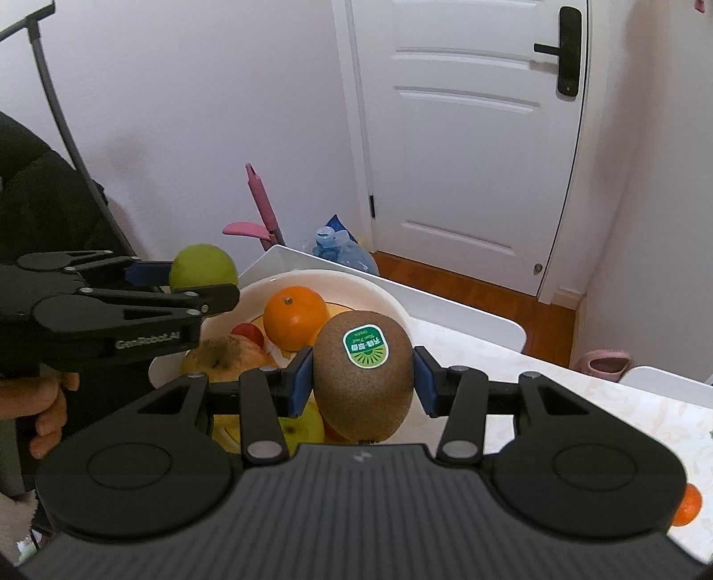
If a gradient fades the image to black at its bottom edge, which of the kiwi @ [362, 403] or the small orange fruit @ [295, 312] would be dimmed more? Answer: The kiwi.
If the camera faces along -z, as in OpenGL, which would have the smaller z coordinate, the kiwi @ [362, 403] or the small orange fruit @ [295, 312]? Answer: The small orange fruit.
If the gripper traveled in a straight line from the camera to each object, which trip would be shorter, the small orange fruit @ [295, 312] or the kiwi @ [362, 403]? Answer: The kiwi.
